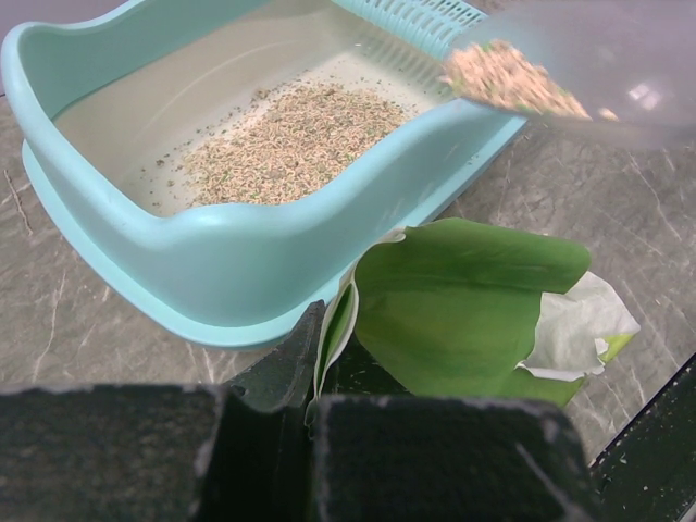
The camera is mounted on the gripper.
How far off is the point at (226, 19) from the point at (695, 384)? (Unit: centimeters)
58.5cm
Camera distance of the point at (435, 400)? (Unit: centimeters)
3.4cm
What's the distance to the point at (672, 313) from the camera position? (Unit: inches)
16.0in
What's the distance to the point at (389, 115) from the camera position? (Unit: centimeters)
52.2cm
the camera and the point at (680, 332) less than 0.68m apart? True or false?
true
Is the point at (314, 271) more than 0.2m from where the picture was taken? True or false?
true
